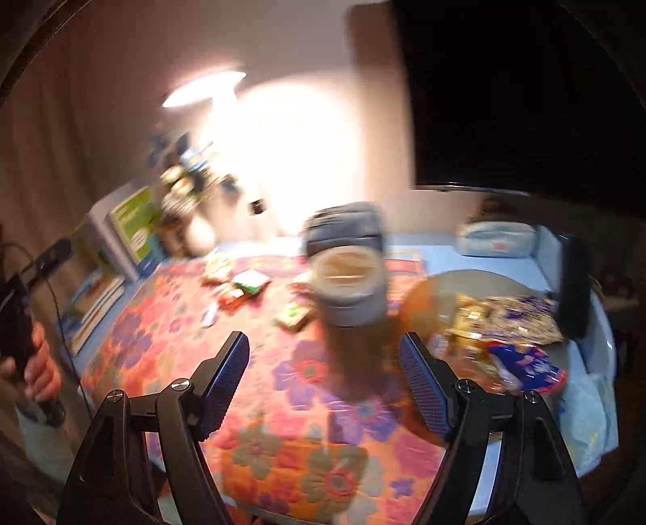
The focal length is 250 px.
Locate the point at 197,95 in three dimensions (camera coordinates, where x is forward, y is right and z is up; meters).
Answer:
(0.342, -0.235, 0.333)

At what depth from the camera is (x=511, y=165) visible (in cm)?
32.6

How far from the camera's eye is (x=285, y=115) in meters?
0.470

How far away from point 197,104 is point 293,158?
1.006ft

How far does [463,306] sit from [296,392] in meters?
0.277

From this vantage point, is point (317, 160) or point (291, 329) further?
point (317, 160)

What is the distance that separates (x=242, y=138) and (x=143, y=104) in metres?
0.394

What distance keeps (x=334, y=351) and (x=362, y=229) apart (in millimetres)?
116

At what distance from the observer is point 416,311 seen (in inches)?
13.93

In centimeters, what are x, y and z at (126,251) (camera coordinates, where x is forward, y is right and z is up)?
(62.3, -63.2, 6.0)

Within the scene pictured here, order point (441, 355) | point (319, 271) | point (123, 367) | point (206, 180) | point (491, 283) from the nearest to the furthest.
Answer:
point (319, 271) < point (441, 355) < point (491, 283) < point (123, 367) < point (206, 180)

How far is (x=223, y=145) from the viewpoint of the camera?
21.10 inches

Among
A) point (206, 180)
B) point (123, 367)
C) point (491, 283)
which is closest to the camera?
point (491, 283)

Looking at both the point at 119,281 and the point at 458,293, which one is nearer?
the point at 458,293

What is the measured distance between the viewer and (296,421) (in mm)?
276

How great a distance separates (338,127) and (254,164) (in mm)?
228

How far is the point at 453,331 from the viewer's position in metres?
0.304

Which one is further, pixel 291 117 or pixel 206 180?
pixel 206 180

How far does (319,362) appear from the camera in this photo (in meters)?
0.345

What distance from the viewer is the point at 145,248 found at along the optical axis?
26.31 inches

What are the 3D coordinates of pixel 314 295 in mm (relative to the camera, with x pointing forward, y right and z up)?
(183, -4, -19)

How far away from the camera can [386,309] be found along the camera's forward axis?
0.199 m

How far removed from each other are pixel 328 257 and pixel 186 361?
353 millimetres
